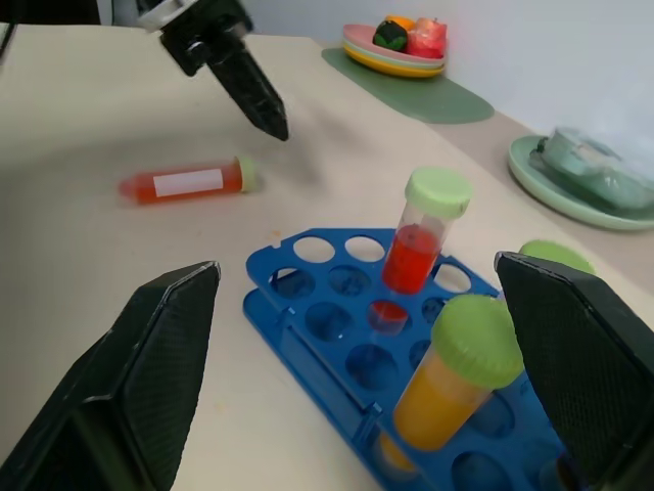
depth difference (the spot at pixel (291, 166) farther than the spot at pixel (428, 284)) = 159mm
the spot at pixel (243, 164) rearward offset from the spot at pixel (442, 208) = 156mm
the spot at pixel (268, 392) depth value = 235mm
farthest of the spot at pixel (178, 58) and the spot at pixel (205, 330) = the spot at pixel (178, 58)
